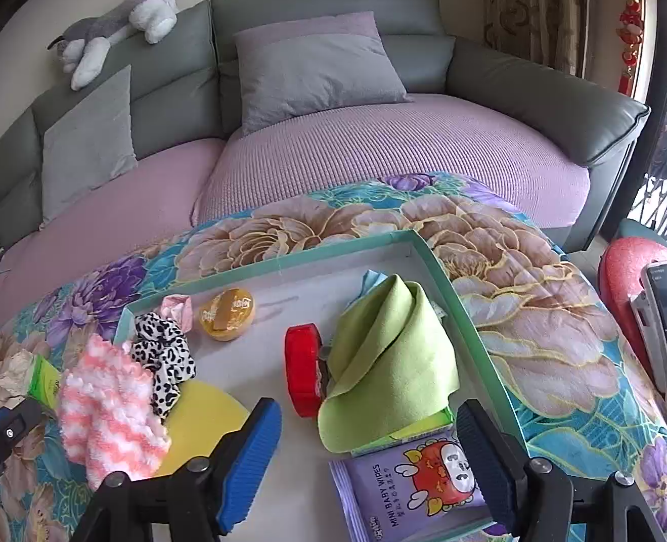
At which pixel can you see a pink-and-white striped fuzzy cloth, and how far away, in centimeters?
(108, 418), 13.8 centimeters

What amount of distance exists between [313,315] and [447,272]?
12.0cm

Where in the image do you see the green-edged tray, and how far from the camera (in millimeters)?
(427, 257), 248 millimeters

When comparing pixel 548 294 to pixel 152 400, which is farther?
pixel 548 294

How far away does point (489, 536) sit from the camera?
4.48 inches

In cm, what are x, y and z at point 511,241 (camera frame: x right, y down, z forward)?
(17.5, -3.5, 27.4)

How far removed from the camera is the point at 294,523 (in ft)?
0.459

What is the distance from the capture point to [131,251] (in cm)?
40.8

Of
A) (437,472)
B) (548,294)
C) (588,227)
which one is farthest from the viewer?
(588,227)

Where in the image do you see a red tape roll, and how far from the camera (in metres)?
[303,368], 0.161 metres

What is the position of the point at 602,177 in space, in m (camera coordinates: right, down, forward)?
(0.618, -0.259, 0.510)

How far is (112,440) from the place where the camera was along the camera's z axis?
5.23 inches

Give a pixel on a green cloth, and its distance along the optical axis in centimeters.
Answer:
(391, 363), 14.8 centimeters

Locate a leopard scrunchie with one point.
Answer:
[164,358]

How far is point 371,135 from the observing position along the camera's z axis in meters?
0.521

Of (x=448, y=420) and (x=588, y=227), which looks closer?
(x=448, y=420)

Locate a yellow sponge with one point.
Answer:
[199, 428]

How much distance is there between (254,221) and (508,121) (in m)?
0.613

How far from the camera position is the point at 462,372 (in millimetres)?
190

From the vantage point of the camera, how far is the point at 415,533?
0.365 feet

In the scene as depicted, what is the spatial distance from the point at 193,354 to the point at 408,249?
0.686 feet

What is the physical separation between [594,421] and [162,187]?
718mm

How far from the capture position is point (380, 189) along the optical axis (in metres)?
0.380
